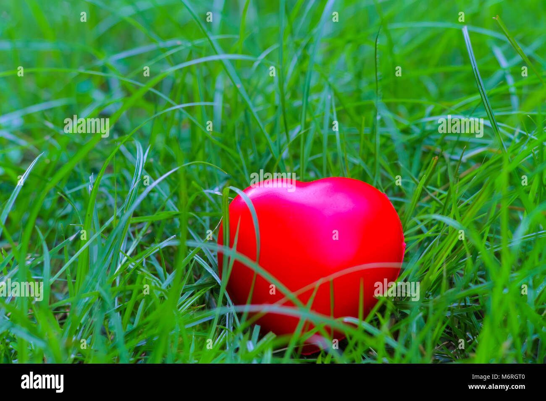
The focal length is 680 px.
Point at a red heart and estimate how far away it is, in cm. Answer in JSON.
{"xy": [314, 246], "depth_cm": 25.0}
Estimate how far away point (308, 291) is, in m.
0.250
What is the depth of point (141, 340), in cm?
24.8
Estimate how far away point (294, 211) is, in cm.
25.4
